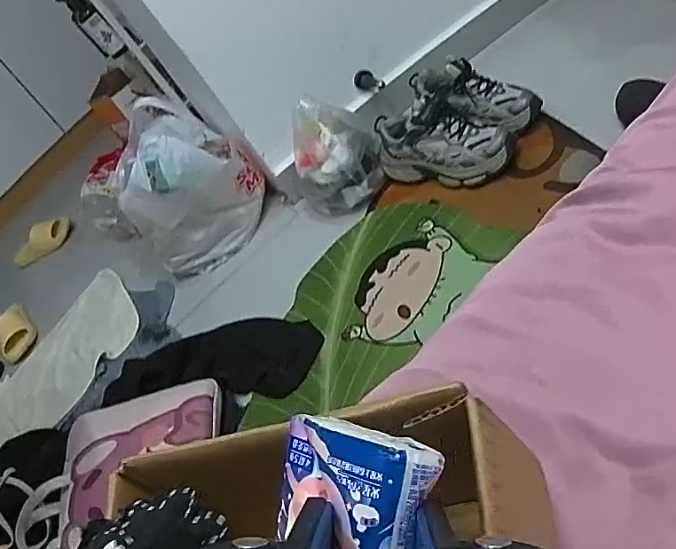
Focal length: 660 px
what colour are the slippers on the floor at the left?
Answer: the slippers are yellow.
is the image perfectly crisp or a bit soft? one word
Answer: soft
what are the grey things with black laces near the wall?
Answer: they're a pair of sneakers.
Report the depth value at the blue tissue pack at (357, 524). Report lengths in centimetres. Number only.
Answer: 12.4
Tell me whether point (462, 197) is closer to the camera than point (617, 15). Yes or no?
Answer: yes
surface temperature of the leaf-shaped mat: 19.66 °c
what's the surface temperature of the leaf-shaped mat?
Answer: the leaf-shaped mat's surface temperature is 19.66 °c.
